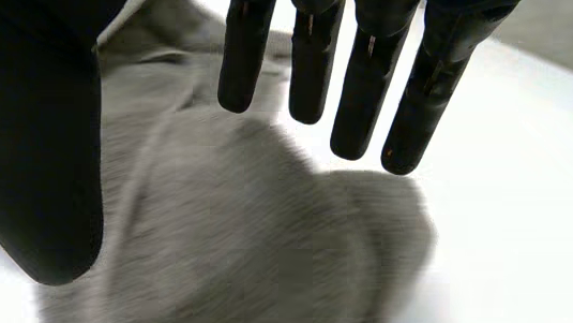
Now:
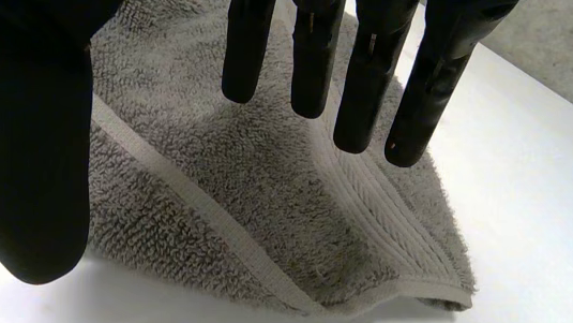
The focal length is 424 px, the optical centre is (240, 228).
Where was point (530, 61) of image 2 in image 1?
out of view
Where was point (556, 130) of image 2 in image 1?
out of view
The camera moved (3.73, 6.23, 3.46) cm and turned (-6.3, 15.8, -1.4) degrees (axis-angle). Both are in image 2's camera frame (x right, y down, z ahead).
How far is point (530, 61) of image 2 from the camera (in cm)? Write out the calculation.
In image 1: out of view, so can't triangulate
Depth ≈ 56.3 cm
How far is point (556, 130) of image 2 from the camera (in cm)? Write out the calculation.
In image 1: out of view, so can't triangulate
Depth ≈ 43.8 cm
